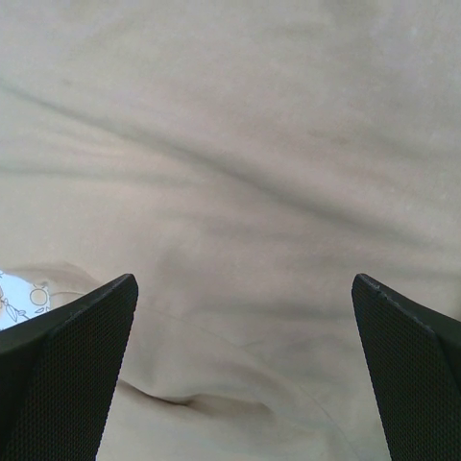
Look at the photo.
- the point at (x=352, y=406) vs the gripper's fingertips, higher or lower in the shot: lower
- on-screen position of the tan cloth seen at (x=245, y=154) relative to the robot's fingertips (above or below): above
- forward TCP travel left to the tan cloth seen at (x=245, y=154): 8.2 cm
